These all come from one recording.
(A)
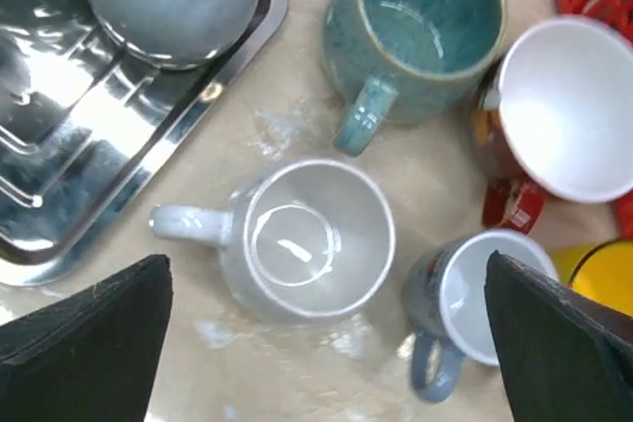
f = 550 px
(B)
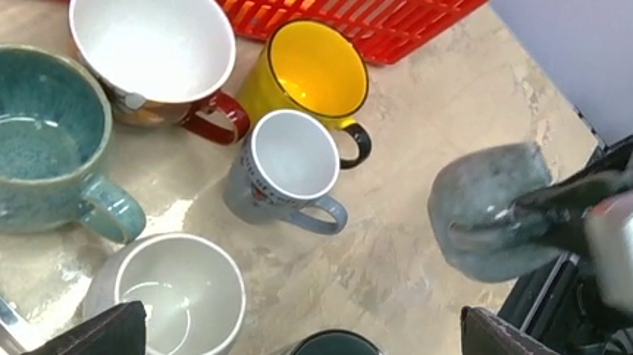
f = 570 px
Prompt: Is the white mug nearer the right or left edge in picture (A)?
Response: Right

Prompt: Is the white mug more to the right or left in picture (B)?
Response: Left

